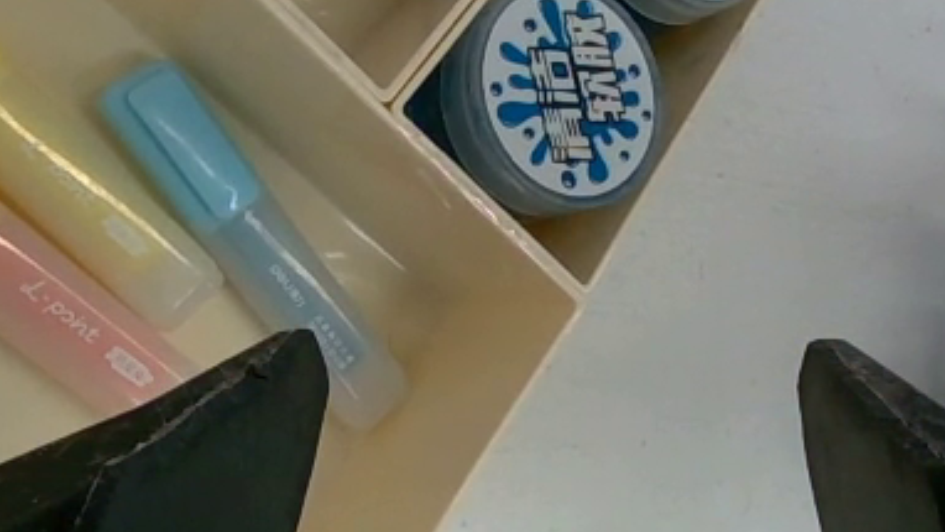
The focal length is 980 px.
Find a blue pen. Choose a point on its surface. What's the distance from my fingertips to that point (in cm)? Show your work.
Where the fingertips would meet: at (557, 358), depth ≈ 14.9 cm
Blue pen: at (157, 110), depth ≈ 25.1 cm
Forward = object depth - fingertip depth = 25.1 - 14.9 = 10.2 cm
Right of the fingertips ≈ -10.8 cm
Down from the fingertips ≈ -5.3 cm
Straight-line distance = √(forward² + right² + down²) = √(10.2² + (-10.8)² + (-5.3)²) = 15.8 cm
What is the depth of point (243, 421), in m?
0.12
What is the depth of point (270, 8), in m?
0.22
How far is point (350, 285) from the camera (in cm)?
29.7
